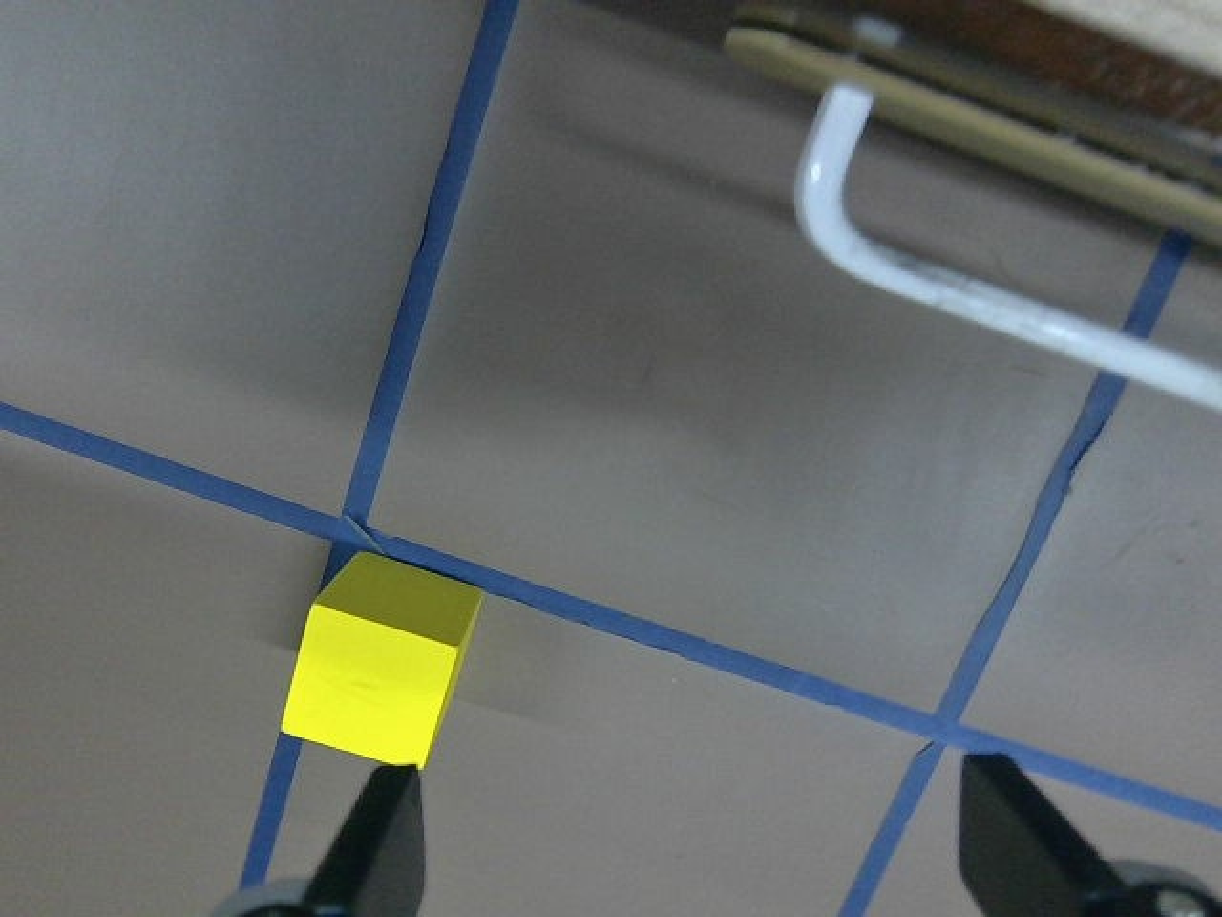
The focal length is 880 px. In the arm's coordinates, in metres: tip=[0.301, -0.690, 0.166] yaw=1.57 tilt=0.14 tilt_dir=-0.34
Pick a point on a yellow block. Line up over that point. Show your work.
Yellow block: at (388, 629)
Spot straight below the gripper: (672, 509)
Offset right in the picture ≈ -0.092 m
Offset up in the picture ≈ -0.026 m
Picture right, in the arm's axes = (cos(yaw), sin(yaw)) = (cos(1.57), sin(1.57)) = (0.001, 1.000)
Picture up, in the arm's axes = (-sin(yaw), cos(yaw)) = (-1.000, 0.001)
Move = offset right * picture right + offset up * picture up = -0.092 * (0.001, 1.000) + (-0.026) * (-1.000, 0.001) = (0.026, -0.092) m
Goal = tip + move = (0.301, -0.690) + (0.026, -0.092) = (0.327, -0.782) m
Length of the move = sqrt(0.026^2 + (-0.092)^2) = 0.096 m
Lined up before moving (within 0.02 m)? 0.096 >= 0.02, so no
